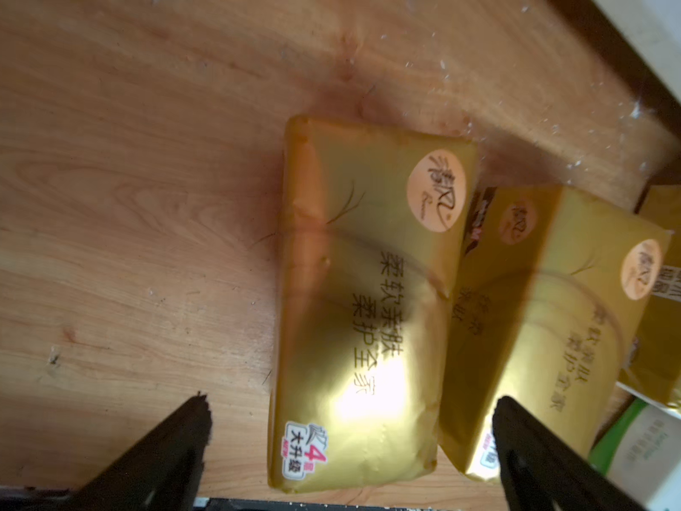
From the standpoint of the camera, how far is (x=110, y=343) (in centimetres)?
17.1

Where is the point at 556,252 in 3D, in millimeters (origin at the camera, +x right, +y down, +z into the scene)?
(114, -1, 148)

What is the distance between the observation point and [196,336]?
7.10 inches

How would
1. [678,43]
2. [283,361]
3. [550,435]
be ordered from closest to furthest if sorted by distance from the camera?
1. [550,435]
2. [283,361]
3. [678,43]

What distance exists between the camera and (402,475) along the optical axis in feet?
0.456

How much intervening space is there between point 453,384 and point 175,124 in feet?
0.715

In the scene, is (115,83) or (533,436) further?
(115,83)

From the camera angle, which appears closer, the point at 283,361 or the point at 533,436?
the point at 533,436

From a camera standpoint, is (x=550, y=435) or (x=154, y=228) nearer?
(x=550, y=435)

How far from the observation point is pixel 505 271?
0.166 metres

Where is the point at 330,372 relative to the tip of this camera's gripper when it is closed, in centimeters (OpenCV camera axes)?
(-0.6, -0.2, 2.5)

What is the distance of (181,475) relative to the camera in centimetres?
8.7

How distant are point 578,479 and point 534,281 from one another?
0.108 meters

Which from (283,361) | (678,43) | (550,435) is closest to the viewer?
(550,435)

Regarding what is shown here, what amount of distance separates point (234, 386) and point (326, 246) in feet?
0.420

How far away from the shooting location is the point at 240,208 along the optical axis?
174mm

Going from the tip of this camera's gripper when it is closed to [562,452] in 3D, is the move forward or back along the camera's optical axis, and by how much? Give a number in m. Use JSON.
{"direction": "back", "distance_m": 0.028}

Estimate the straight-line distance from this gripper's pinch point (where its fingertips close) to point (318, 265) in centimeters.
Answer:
5.0

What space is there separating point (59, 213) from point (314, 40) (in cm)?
16.8

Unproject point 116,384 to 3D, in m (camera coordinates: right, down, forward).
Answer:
(-0.133, 0.072, 0.175)

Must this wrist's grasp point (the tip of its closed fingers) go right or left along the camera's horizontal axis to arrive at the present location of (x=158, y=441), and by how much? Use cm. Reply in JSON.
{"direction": "left", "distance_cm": 5.0}

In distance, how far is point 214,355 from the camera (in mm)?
185

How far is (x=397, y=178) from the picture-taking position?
0.390 ft

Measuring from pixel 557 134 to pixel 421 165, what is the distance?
0.171m

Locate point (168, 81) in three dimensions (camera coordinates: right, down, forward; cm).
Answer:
(-9.4, -8.9, 15.7)

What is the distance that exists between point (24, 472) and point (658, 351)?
0.413m

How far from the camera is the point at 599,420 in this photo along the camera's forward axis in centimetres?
17.2
